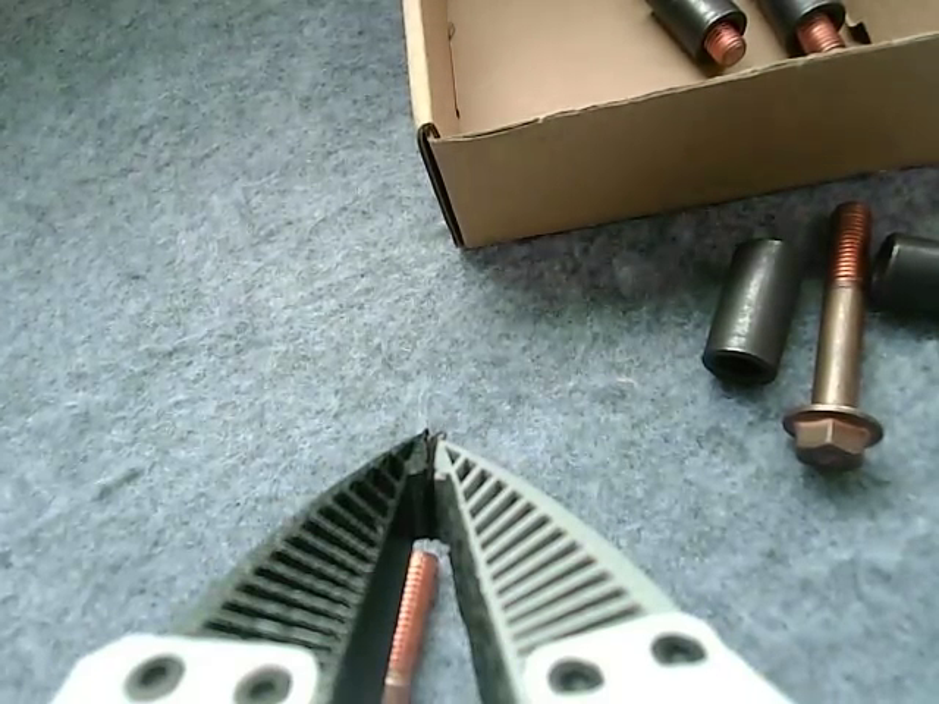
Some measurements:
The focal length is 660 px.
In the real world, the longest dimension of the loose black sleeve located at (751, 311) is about 0.04m.
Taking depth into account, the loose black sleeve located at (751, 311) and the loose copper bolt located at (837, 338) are 0.02m apart.
